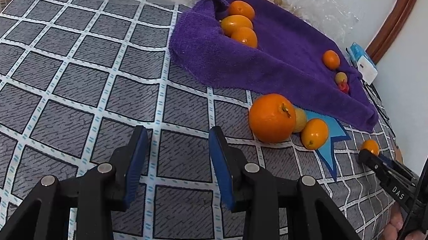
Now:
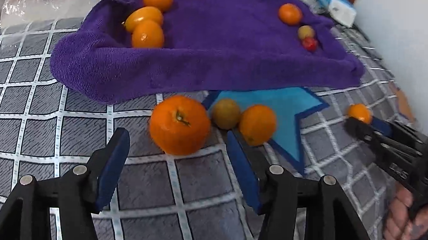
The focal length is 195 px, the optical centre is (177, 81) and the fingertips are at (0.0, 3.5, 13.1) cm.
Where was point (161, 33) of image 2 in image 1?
[256, 42]
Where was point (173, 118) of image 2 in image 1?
[279, 110]
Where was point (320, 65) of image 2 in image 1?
[354, 105]
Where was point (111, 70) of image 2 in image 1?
[232, 58]
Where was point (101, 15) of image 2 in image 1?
[211, 7]
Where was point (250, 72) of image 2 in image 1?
[313, 95]
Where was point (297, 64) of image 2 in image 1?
[341, 99]
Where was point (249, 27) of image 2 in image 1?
[304, 61]
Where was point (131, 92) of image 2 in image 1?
[232, 82]
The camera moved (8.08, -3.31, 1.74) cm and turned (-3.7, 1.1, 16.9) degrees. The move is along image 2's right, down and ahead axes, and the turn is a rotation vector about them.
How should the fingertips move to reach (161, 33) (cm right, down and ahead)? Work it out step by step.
Match in image 1: (256, 42)
Lens distortion: too large to triangulate
Depth by eye ≈ 18.0 cm
Right of the camera = (x - centre x) · depth / focal length = (161 - 177) · 18.0 / 195 = -1.5 cm
Down from the camera = (y - centre y) · depth / focal length = (33 - 81) · 18.0 / 195 = -4.4 cm
From the fingertips = (right, down, depth) - fingertips = (-1.5, -4.4, 18.0) - (0.0, 3.5, 13.1) = (-1.5, -7.9, 4.9) cm
If I closed now, would that point be between the fingertips? no
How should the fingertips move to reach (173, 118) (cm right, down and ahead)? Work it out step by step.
Match in image 1: (279, 110)
Lens distortion: too large to triangulate
Depth by eye ≈ 11.9 cm
Right of the camera = (x - centre x) · depth / focal length = (173 - 177) · 11.9 / 195 = -0.2 cm
Down from the camera = (y - centre y) · depth / focal length = (118 - 81) · 11.9 / 195 = 2.3 cm
From the fingertips = (right, down, depth) - fingertips = (-0.2, 2.3, 11.9) - (0.0, 3.5, 13.1) = (-0.2, -1.2, -1.2) cm
If I closed now, would that point be between the fingertips? maybe
